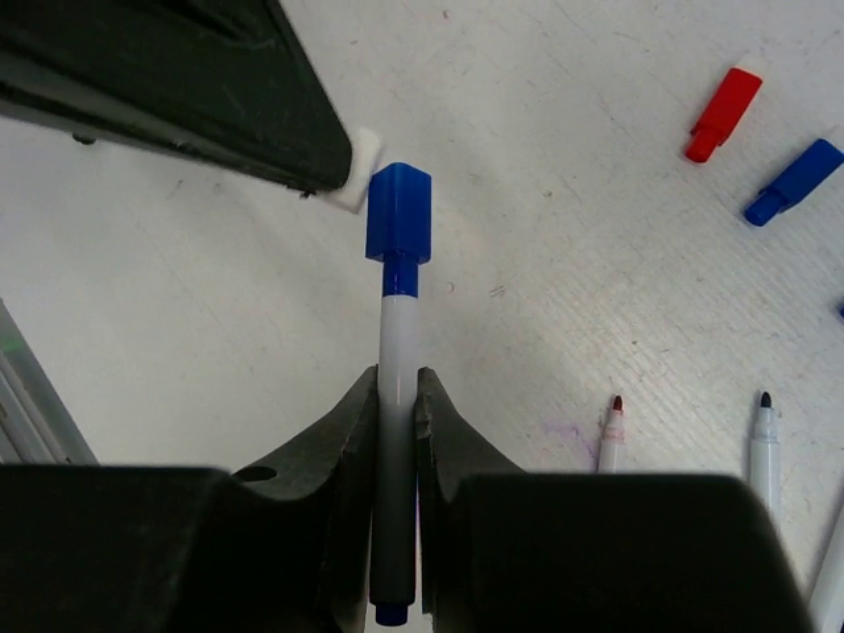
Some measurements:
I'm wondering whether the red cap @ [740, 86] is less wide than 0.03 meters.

Yes.

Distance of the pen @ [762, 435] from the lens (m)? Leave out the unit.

0.185

